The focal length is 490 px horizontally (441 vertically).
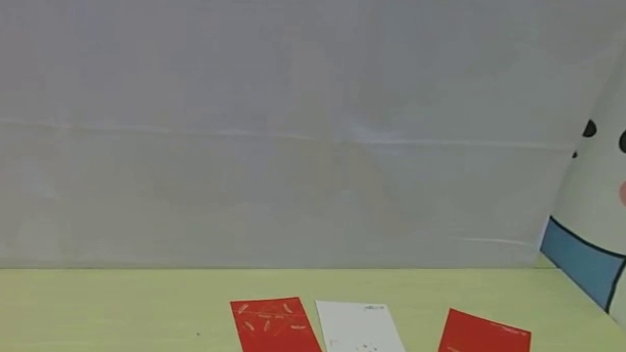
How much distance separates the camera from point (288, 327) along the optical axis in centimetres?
59.7

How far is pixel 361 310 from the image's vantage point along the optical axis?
65.0cm

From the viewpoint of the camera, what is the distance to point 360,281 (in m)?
0.703

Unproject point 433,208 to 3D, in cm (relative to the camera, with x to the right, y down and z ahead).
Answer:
(16.3, 5.3, 74.3)

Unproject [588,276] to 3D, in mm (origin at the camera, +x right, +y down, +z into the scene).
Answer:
(358, 154, 746)

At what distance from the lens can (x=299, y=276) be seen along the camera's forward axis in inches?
27.00

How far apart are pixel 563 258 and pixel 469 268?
12.2cm

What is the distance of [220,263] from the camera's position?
65.8 centimetres

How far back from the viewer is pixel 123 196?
1.926ft

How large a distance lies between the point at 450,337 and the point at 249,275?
0.262 m

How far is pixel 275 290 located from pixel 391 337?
0.511 feet

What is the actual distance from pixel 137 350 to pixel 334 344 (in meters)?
0.235

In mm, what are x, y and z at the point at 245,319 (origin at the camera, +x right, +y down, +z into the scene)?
(-80, 198, 594)

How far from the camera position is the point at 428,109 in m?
0.700

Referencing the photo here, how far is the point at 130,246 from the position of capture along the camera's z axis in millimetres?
610

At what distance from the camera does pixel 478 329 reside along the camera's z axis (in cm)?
65.4
